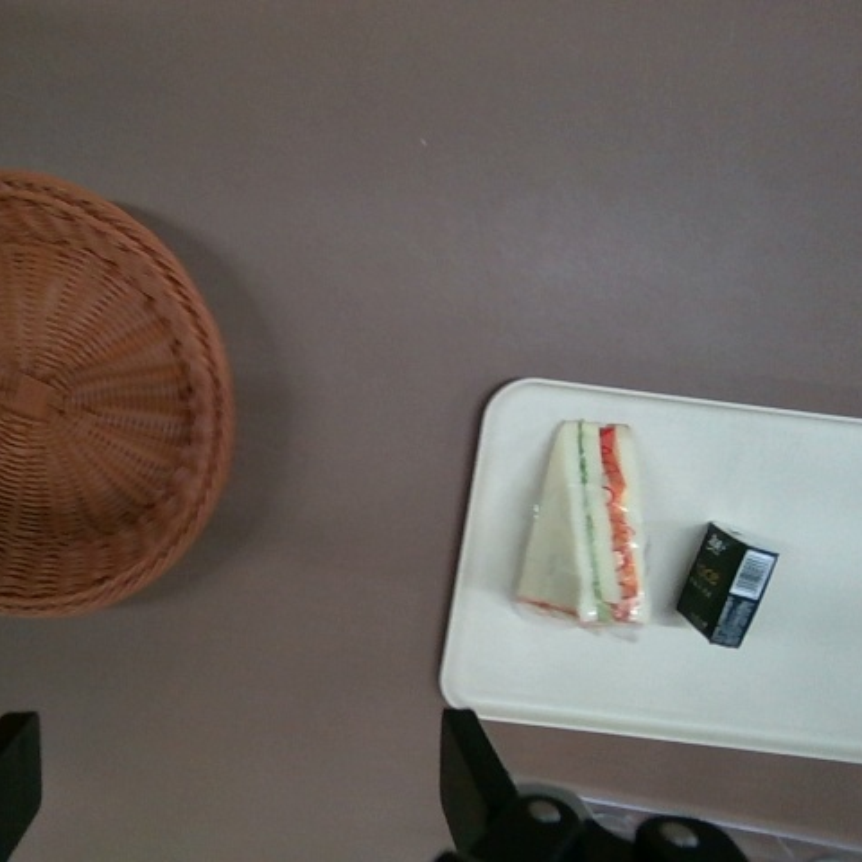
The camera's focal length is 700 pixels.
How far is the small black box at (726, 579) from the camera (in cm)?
48.2
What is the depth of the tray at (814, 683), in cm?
54.5
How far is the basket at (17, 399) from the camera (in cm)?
46.0
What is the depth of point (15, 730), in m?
0.132
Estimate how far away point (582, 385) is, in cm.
49.1
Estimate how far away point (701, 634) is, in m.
0.522
